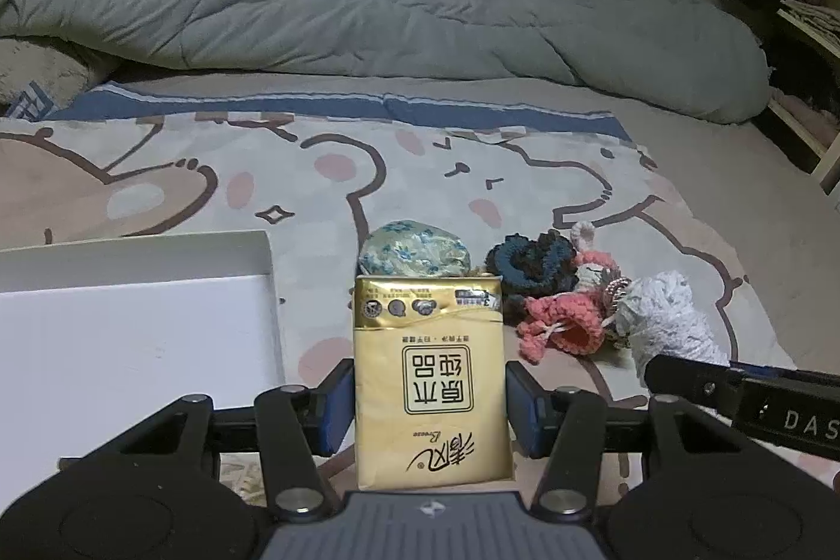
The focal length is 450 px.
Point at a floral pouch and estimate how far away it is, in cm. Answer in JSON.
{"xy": [415, 251], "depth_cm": 37.7}
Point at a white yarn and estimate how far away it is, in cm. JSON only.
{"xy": [667, 320], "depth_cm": 19.5}
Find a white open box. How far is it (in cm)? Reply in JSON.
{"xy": [115, 338], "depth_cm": 27.9}
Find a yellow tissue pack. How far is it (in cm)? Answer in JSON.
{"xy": [430, 368], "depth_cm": 13.7}
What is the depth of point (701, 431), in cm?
7.6
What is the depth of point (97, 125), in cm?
39.5
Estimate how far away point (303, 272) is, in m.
0.366
